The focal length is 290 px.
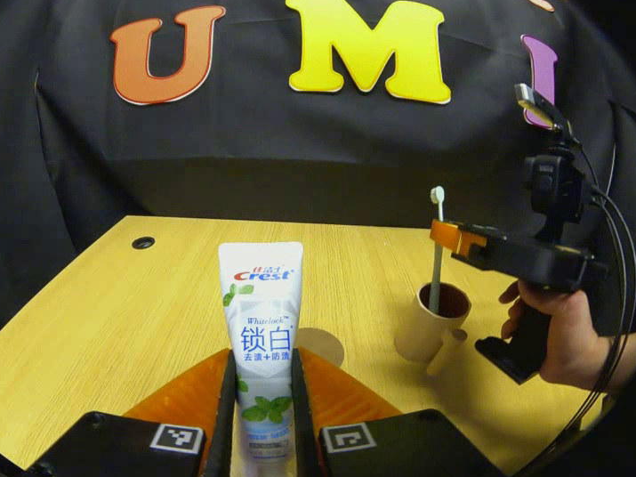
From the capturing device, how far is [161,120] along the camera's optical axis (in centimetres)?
51.5

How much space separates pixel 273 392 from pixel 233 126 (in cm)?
56.9

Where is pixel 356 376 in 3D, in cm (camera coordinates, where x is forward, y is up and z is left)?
(30.1, -18.5, -5.2)

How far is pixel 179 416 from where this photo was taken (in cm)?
7.2

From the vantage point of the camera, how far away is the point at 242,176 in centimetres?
59.1

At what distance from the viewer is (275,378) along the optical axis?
0.12 metres

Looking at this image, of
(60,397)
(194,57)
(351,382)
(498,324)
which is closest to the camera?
(351,382)

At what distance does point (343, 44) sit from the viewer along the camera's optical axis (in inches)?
17.99

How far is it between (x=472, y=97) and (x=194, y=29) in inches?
25.19

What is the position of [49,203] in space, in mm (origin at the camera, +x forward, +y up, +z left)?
(502, 111, 708)

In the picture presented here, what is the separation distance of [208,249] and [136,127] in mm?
379

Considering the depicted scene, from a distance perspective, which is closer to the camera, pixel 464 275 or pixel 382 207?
pixel 464 275

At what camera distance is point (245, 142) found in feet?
1.82

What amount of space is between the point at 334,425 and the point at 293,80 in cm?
60.8

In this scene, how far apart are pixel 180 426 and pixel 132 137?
0.69 metres

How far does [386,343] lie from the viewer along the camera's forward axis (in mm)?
353

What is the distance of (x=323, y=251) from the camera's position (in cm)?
55.3

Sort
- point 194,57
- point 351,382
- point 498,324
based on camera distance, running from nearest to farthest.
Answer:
point 351,382
point 498,324
point 194,57

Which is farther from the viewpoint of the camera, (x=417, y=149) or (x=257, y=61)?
(x=417, y=149)

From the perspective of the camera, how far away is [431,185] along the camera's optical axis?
614mm

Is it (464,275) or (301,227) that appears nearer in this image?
(464,275)

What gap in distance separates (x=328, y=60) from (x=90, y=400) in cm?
74.8

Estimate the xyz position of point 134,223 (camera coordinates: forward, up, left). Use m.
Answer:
(0.587, 0.042, 0.442)
